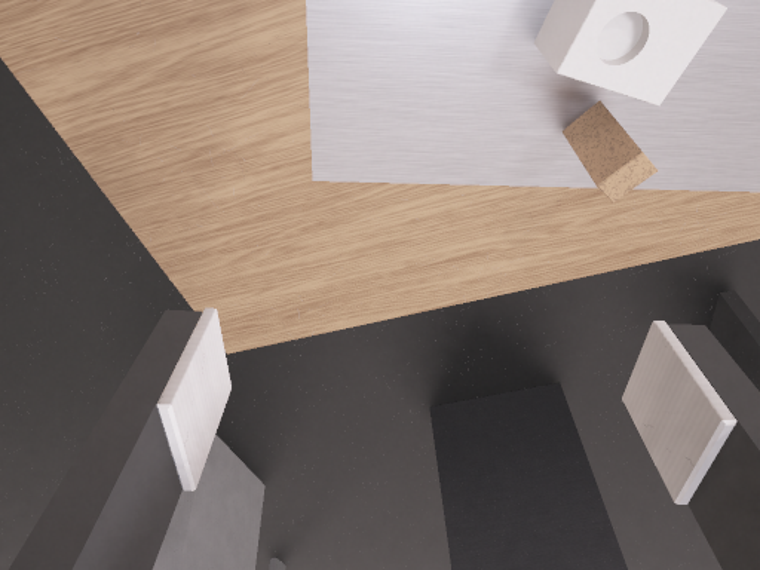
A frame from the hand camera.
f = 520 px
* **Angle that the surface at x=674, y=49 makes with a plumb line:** 90 degrees
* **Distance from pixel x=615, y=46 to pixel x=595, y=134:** 61 millimetres
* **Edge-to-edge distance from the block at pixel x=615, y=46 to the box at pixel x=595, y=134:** 20 millimetres
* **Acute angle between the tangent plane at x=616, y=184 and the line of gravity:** 89 degrees
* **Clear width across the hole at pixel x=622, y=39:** 27 millimetres
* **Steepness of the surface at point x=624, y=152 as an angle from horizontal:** 90 degrees
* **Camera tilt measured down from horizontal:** 46 degrees
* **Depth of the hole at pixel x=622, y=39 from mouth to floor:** 8 millimetres
